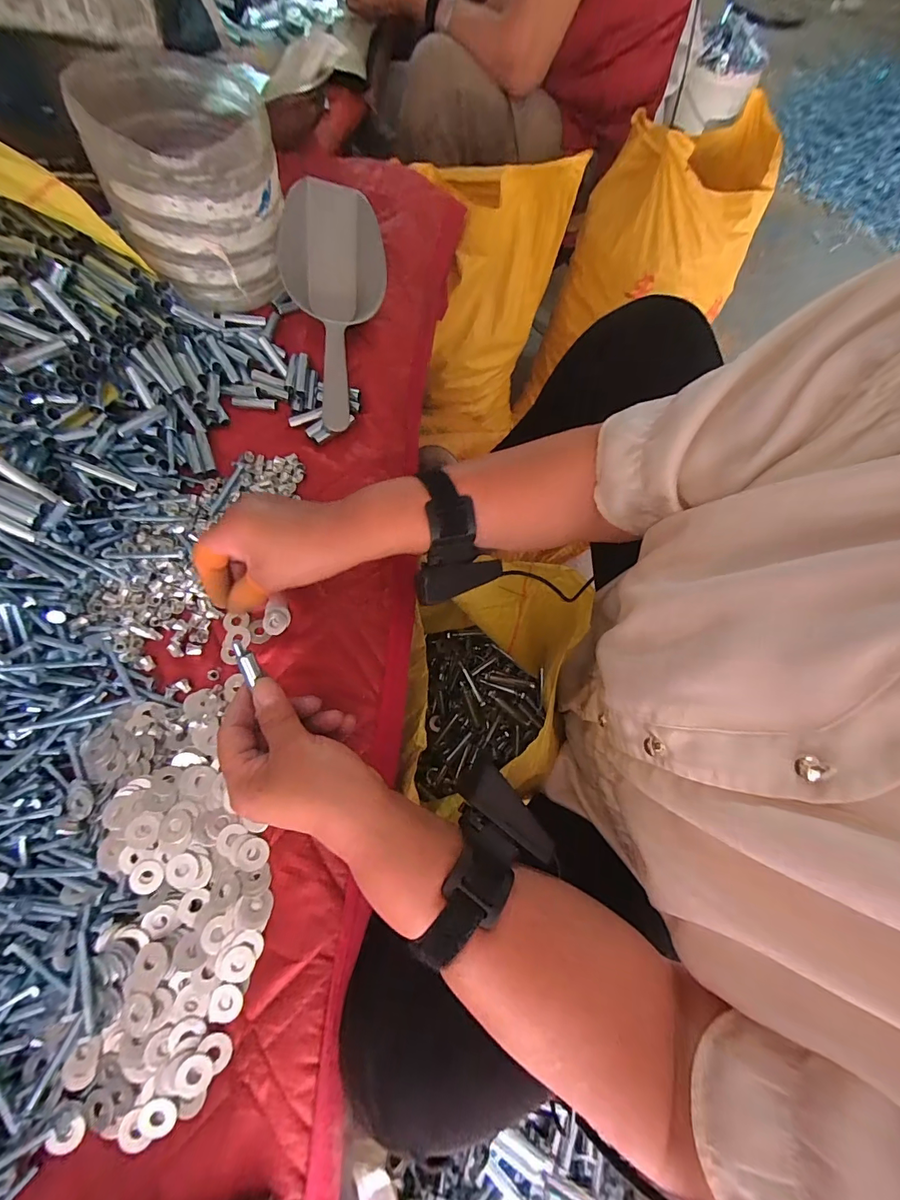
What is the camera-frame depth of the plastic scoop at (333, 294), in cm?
46.1
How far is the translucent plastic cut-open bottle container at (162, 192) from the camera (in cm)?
42.6
